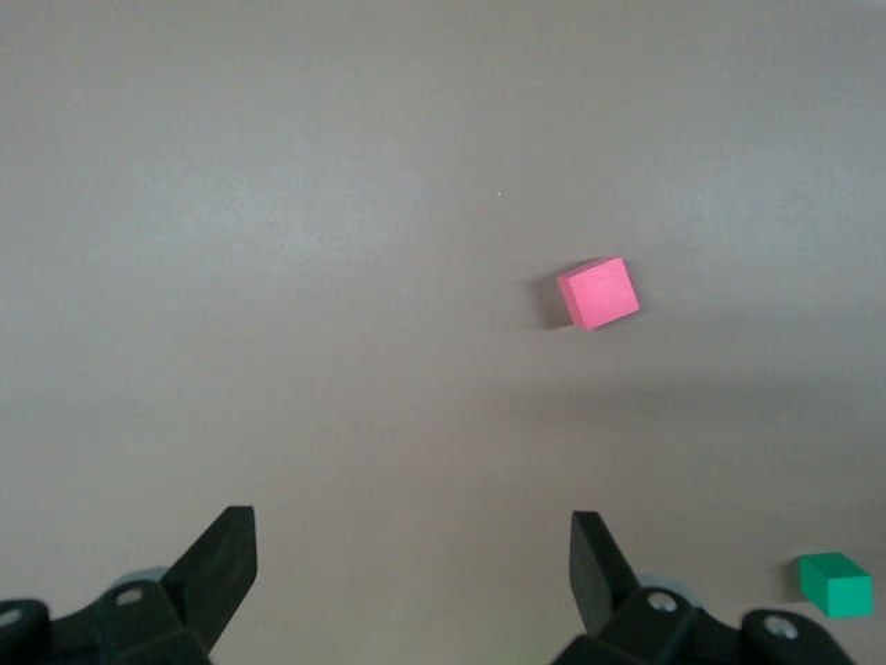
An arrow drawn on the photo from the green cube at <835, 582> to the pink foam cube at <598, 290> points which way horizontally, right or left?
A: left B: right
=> A
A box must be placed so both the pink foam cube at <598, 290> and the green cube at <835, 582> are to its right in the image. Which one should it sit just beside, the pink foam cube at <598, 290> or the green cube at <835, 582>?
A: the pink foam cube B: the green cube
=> A
